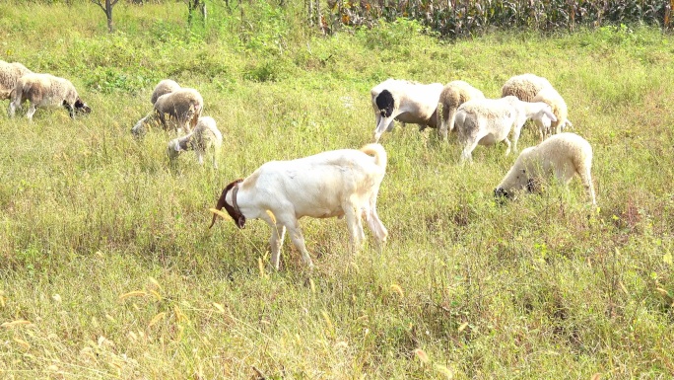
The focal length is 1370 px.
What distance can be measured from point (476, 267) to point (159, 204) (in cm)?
515

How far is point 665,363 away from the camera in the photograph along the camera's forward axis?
295 inches

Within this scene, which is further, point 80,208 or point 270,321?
point 80,208

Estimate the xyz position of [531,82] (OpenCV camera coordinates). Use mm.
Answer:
(3083, -1701, 21750)

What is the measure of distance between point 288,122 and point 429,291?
39.0 ft

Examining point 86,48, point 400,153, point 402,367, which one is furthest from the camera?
point 86,48

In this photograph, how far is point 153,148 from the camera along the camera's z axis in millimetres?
18453

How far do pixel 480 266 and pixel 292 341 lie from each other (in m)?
2.80

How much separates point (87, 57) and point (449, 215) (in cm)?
2032

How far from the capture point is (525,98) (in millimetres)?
21453

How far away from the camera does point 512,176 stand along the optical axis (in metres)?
14.9

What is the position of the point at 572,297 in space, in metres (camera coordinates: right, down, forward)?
(1.56, 0.71, 9.10)

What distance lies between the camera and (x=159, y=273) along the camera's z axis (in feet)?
37.3

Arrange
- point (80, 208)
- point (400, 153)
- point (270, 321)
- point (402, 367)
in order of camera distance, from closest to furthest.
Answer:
point (402, 367)
point (270, 321)
point (80, 208)
point (400, 153)

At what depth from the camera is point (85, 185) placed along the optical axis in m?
15.8

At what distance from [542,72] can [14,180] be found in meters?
14.1

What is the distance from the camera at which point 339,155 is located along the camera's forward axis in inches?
461

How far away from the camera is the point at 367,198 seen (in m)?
12.1

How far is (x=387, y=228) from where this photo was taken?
42.6 feet

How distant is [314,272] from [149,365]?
12.8ft

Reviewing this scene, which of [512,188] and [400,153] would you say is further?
[400,153]

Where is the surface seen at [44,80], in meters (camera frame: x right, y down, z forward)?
(-5.28, -1.98, 24.81)

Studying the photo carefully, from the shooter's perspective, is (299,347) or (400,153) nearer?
(299,347)
